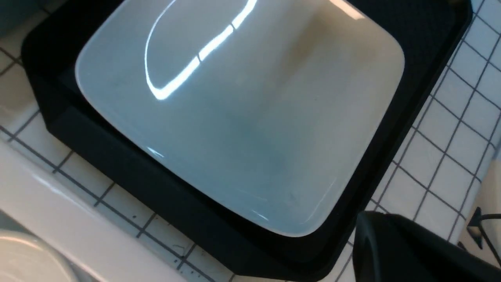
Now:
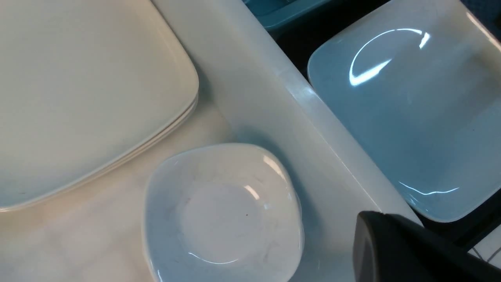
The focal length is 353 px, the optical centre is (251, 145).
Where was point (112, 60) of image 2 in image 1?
out of view
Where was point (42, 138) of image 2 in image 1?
out of view
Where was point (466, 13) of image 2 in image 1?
out of view
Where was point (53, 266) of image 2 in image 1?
out of view
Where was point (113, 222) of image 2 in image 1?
out of view
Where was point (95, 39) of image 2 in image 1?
out of view
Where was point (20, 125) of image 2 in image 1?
out of view
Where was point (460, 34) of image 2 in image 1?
out of view
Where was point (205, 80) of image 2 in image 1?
out of view
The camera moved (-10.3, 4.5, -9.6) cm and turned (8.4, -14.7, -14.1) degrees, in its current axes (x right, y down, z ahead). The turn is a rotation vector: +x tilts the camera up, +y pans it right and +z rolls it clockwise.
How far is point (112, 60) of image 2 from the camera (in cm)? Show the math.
In image 1: out of view, so can't triangulate
Estimated depth ≈ 36.6 cm
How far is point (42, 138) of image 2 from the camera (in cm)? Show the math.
In image 1: out of view, so can't triangulate
Estimated depth ≈ 33.6 cm
